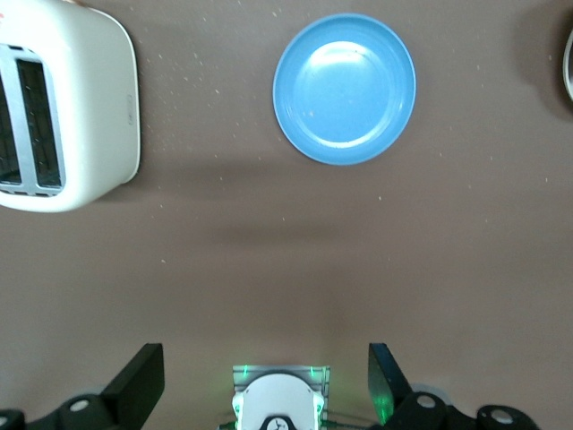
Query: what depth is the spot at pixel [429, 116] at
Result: 517 millimeters, roughly.
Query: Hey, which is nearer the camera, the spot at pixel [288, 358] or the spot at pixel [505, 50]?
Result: That's the spot at pixel [505, 50].
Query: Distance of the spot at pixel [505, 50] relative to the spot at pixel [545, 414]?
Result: About 770 millimeters.
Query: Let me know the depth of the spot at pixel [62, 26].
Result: That's 324 millimeters.
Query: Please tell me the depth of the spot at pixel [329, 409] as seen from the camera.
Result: Approximately 739 millimeters.
